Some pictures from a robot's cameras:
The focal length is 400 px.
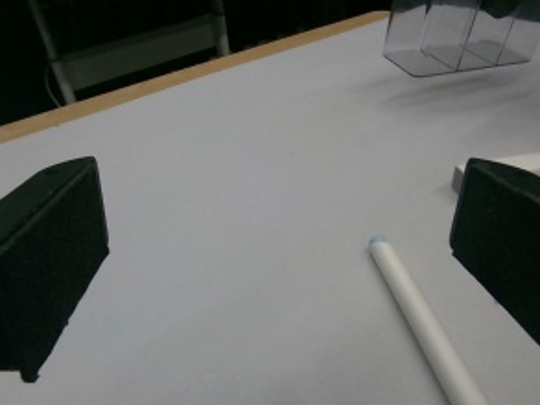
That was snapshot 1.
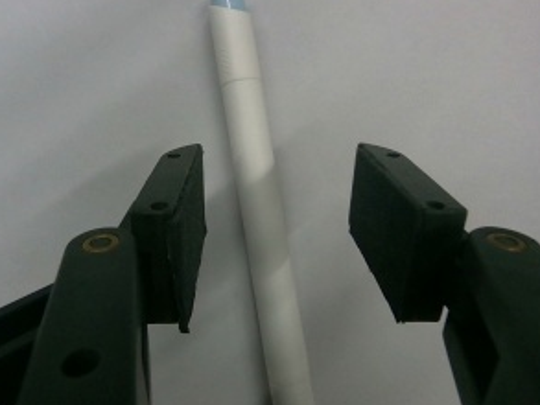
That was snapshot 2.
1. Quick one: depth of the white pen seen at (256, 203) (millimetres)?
Its depth is about 120 mm.
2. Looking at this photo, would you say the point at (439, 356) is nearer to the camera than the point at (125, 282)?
No.
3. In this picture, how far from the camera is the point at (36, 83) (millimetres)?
That's 120 mm.
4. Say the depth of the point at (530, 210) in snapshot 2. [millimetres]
Depth: 143 mm.
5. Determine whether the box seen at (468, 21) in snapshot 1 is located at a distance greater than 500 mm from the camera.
No.
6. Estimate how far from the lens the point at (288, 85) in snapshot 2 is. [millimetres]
131 mm or so.
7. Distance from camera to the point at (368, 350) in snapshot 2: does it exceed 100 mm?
Yes.
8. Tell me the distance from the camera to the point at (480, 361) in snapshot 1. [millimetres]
Close to 187 mm.
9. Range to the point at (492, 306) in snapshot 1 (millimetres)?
It's 209 mm away.
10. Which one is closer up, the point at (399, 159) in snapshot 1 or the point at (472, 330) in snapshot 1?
The point at (472, 330) in snapshot 1 is nearer.
